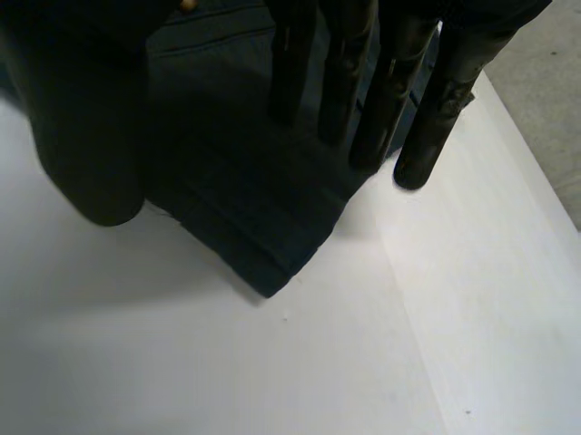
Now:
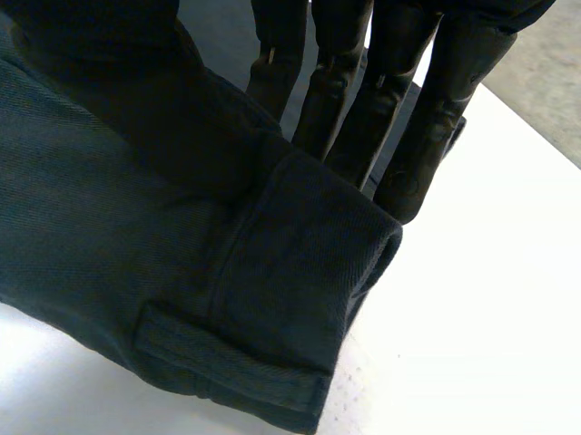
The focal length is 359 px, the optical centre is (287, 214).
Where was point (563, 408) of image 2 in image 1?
out of view
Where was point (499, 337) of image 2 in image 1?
out of view
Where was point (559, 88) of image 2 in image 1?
out of view
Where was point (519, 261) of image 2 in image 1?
out of view
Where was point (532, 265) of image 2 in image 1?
out of view
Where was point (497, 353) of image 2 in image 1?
out of view
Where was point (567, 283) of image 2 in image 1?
out of view
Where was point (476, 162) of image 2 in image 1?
[575, 317]
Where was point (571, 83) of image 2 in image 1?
out of view
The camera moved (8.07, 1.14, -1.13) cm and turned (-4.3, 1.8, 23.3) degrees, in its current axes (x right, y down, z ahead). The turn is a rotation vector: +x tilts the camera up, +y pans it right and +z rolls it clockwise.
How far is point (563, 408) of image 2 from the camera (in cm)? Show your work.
Match in image 1: out of view, so can't triangulate
Depth ≈ 19.5 cm
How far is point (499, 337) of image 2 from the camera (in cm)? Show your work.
Match in image 1: out of view, so can't triangulate
Depth ≈ 20.9 cm
